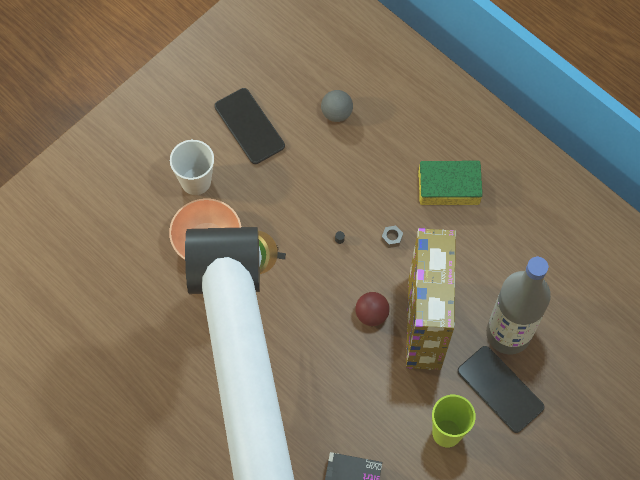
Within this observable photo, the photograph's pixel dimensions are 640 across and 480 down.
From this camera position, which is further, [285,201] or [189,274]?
[285,201]

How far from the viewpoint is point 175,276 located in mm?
2217

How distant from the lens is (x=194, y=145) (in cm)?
222.9

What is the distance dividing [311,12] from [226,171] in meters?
0.358

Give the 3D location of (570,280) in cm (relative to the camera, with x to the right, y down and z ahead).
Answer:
(42.4, 6.9, 221.9)

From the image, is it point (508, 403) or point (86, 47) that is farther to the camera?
point (86, 47)

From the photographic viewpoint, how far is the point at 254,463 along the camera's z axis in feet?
5.153

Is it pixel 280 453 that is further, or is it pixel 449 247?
pixel 449 247

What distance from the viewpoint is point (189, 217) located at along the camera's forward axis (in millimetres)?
2239

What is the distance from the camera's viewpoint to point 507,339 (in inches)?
82.85

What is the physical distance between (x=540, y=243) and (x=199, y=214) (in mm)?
586

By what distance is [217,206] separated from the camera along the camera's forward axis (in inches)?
87.95

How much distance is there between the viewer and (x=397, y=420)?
212.3 cm

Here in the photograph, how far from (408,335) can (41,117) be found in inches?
51.81

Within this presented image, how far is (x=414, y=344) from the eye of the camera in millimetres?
2041

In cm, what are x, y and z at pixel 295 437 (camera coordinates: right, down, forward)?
(-3.9, 31.8, 211.1)

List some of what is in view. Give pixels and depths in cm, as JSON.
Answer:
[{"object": "phone", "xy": [500, 389], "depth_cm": 213.6}, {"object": "ball", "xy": [372, 309], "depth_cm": 213.8}]

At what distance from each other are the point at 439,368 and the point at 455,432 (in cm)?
10.8
